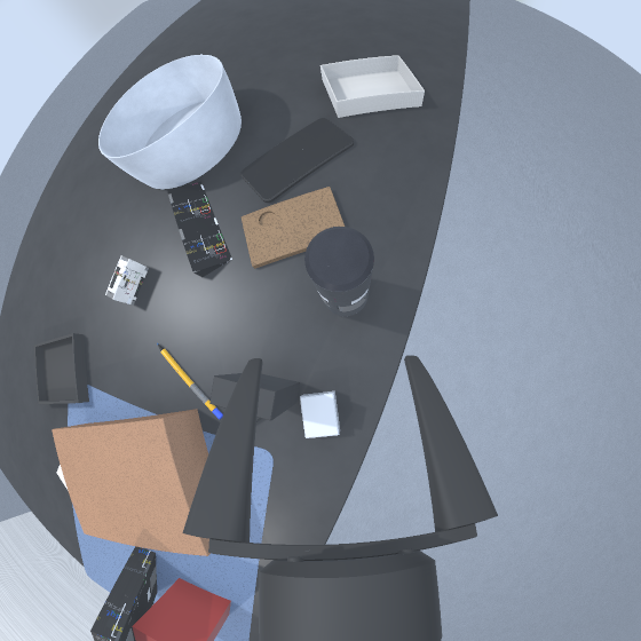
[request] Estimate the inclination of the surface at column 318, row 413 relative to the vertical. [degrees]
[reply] 90
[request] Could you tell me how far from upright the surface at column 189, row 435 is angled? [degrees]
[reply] 0
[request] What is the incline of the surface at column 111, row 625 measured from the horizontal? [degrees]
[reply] 90
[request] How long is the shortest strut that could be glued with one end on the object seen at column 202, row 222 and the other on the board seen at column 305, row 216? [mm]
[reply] 26
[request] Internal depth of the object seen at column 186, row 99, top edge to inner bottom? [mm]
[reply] 109
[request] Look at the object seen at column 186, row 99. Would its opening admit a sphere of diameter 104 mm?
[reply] Yep.
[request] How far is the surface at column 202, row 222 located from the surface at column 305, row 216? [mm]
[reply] 147
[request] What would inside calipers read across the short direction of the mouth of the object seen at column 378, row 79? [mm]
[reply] 109
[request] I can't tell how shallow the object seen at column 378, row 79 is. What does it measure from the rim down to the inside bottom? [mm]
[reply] 34
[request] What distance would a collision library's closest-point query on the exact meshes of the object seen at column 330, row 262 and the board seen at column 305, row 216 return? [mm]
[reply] 42
